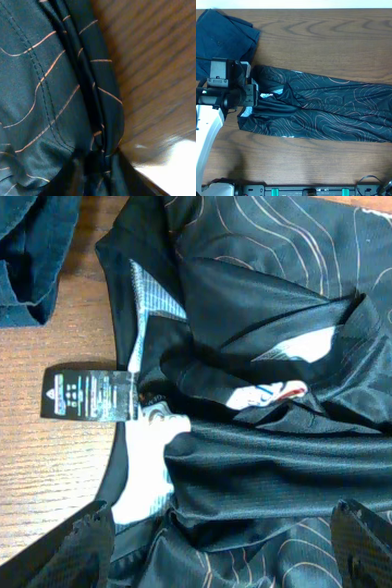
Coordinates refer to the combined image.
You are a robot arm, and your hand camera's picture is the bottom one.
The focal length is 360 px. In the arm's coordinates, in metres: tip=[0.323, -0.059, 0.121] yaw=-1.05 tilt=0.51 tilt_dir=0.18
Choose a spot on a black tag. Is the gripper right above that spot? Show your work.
Black tag: at (88, 393)
Going straight down, the gripper lands at: (184, 450)
Gap right in the picture ≈ -0.058 m
Gap up in the picture ≈ 0.035 m
Picture right, in the arm's axes = (cos(yaw), sin(yaw)) = (cos(-1.05), sin(-1.05)) = (0.498, -0.867)
Picture up, in the arm's axes = (-sin(yaw), cos(yaw)) = (0.867, 0.498)
Move = gap right * picture right + gap up * picture up = -0.058 * (0.498, -0.867) + 0.035 * (0.867, 0.498) = (0.001, 0.068) m
New position = tip + move = (0.323, -0.059) + (0.001, 0.068) = (0.324, 0.009) m
Distance to move = sqrt(0.001^2 + 0.068^2) = 0.068 m
Lined up (within 0.02 m)? 0.068 >= 0.02, so no
